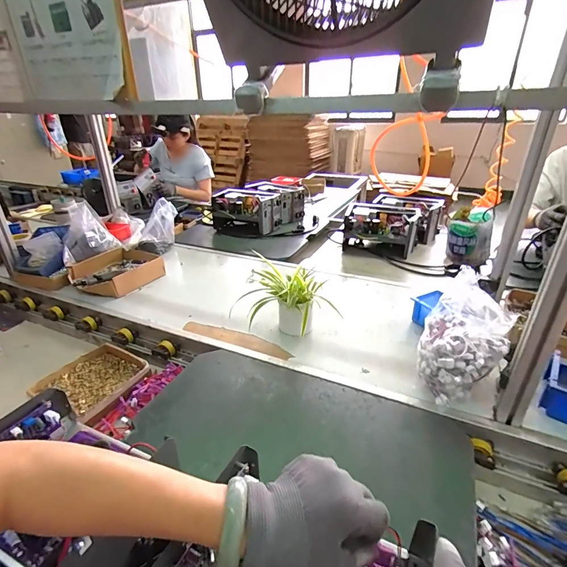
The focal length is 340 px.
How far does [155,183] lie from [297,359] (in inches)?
70.29

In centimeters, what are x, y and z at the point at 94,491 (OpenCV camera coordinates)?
(-14.7, 16.1, 26.4)

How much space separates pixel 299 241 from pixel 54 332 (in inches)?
37.77

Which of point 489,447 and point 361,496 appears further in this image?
point 489,447

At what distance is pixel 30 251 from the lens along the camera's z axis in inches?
49.51

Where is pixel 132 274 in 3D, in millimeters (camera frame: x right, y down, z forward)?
(-509, -30, 1148)

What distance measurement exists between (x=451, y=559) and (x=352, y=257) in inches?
47.38

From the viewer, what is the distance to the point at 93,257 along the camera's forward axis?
4.168 feet

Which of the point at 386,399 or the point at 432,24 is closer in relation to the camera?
the point at 432,24

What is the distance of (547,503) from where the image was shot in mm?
575

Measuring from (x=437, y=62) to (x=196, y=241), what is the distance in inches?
52.34

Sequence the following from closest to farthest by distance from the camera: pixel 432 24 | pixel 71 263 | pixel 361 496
pixel 361 496 → pixel 432 24 → pixel 71 263

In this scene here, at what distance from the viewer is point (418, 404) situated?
691mm

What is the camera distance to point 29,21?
0.828 metres

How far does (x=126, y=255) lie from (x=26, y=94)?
2.082 feet

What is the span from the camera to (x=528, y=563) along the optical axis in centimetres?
49.4

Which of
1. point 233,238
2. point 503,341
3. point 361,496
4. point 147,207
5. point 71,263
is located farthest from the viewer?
point 147,207

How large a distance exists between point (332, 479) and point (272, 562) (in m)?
0.075

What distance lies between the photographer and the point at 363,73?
1.433m

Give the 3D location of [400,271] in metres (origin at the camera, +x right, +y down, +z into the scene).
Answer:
(0.421, -0.044, 1.231)

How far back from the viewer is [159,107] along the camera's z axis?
0.685 meters

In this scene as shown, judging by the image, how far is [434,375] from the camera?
68.2 centimetres

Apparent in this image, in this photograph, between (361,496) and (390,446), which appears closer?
(361,496)
